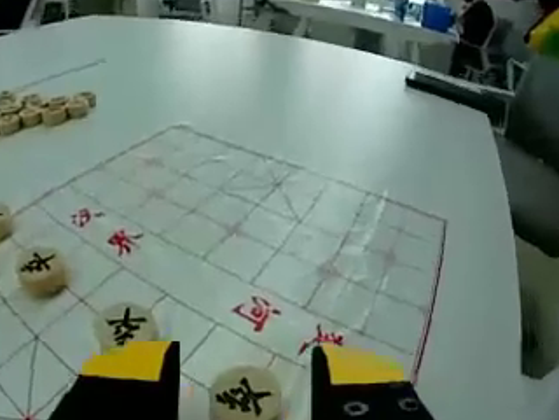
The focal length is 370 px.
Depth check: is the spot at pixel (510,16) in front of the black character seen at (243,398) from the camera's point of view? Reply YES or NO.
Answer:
NO
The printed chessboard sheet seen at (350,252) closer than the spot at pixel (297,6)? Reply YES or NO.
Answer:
YES
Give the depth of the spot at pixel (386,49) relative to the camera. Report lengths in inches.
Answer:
~144.0 in
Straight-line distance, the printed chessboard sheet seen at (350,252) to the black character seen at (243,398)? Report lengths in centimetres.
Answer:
~11.6 cm
